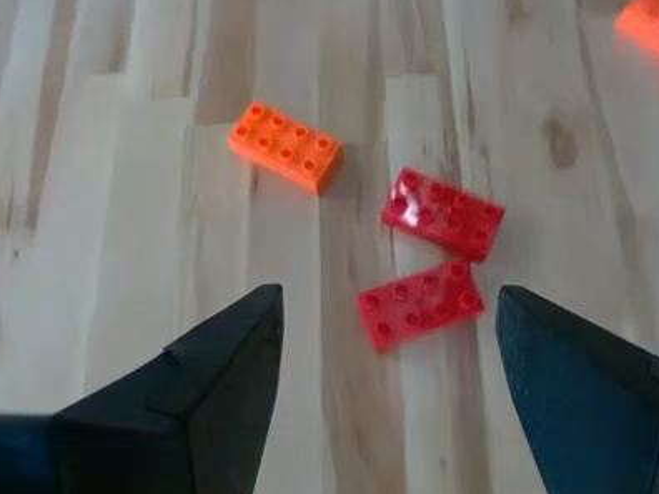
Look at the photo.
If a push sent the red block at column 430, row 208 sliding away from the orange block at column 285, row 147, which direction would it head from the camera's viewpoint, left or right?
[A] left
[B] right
B

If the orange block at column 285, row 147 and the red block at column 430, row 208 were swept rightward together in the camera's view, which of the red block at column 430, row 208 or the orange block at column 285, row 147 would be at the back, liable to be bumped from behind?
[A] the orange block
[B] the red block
A

